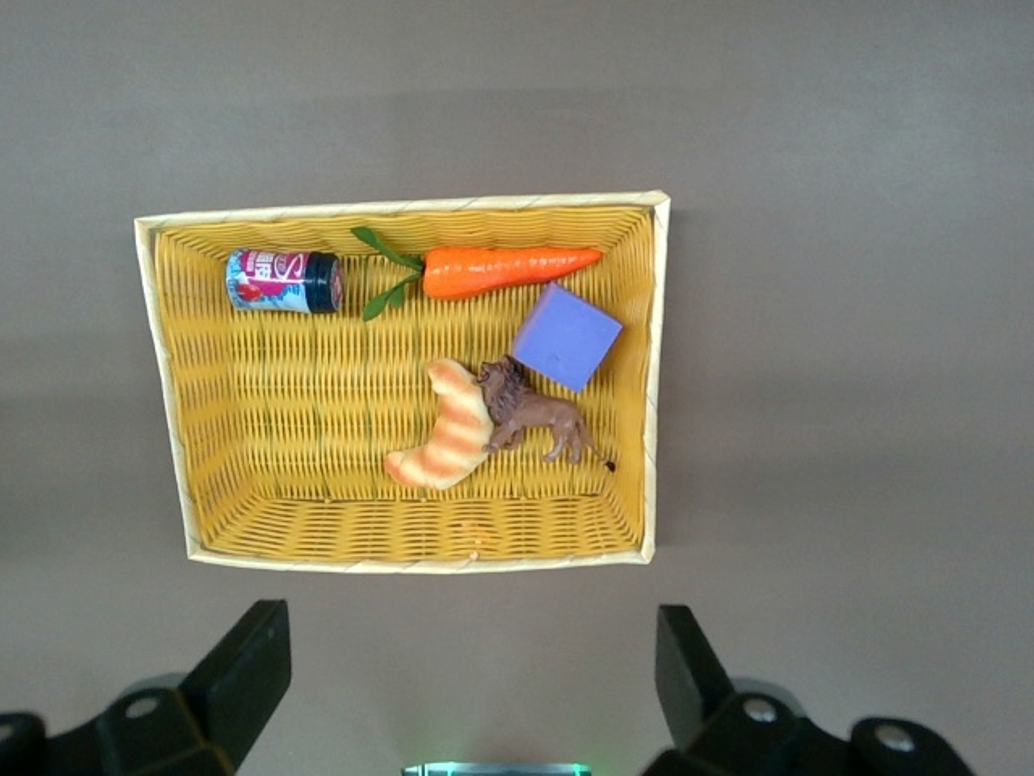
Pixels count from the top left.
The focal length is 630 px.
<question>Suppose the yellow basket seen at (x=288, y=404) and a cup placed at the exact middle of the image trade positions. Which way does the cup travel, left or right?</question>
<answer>left</answer>
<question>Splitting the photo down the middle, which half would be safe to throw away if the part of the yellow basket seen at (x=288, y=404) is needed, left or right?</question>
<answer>right</answer>
